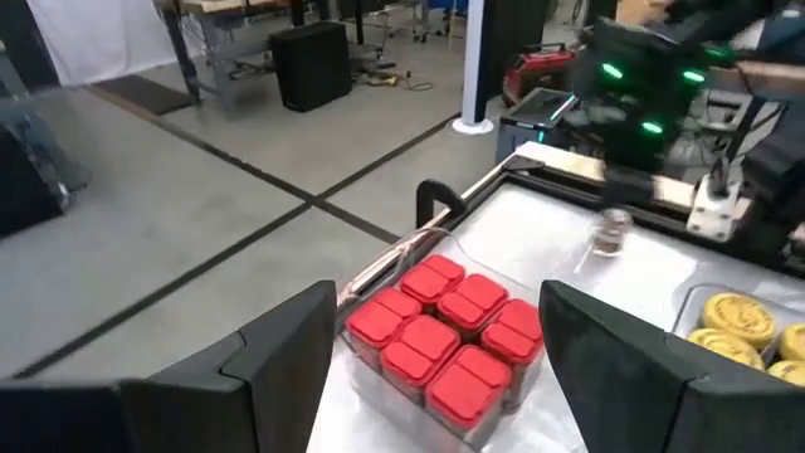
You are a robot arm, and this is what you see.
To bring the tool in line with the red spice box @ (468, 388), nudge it right.
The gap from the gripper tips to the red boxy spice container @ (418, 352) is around 25.4 cm.
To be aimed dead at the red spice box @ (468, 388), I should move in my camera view down.
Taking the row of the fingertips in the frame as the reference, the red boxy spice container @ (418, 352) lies below it.
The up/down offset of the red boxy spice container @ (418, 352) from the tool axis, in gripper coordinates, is 16.2 cm down.
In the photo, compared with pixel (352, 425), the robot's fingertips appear higher.
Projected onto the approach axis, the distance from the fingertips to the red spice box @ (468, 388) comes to 16.1 cm.
